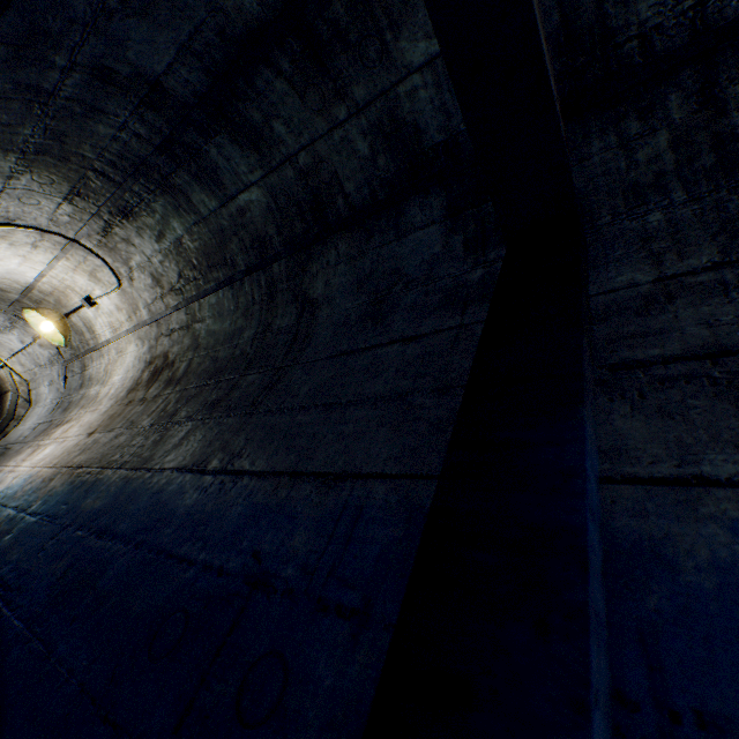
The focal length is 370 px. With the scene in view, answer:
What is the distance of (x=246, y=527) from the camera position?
1.12 meters

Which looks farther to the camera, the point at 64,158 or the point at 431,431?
the point at 64,158

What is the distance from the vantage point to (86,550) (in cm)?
151

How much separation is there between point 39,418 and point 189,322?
144 inches

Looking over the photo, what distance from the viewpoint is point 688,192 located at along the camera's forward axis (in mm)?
1161

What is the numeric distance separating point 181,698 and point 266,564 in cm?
29

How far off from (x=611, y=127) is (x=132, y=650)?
2.23 meters

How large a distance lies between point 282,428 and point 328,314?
79 cm

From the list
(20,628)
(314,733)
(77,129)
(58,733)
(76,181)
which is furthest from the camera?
(76,181)

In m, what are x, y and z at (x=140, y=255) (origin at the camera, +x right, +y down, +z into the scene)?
(-1.93, -0.96, 3.11)

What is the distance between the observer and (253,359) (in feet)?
7.48

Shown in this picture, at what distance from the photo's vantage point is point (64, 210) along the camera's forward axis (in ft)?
9.07

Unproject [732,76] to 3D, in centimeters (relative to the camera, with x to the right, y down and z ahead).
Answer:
(114, -92, 116)

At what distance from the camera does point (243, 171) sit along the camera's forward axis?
2232 mm

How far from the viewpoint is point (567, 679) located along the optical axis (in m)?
0.29

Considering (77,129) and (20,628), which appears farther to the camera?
(77,129)

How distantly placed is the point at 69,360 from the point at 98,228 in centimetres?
276

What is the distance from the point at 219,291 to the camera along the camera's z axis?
9.26 ft

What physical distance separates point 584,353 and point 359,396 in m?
0.91

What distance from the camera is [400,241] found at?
1876mm

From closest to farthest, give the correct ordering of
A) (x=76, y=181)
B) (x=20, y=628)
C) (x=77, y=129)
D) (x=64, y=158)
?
(x=20, y=628) < (x=77, y=129) < (x=64, y=158) < (x=76, y=181)

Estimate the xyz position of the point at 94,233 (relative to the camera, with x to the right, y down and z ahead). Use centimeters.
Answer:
(-225, -111, 302)

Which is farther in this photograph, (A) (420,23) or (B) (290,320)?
(B) (290,320)
